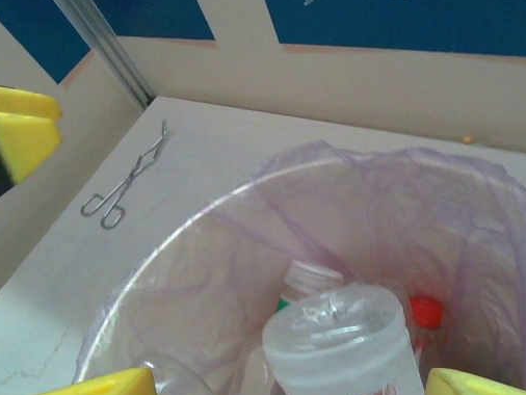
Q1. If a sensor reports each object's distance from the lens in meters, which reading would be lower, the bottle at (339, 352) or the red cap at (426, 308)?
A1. the bottle

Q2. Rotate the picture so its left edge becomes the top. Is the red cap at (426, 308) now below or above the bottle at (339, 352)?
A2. below

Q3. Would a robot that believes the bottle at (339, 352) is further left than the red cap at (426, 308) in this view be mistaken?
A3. no

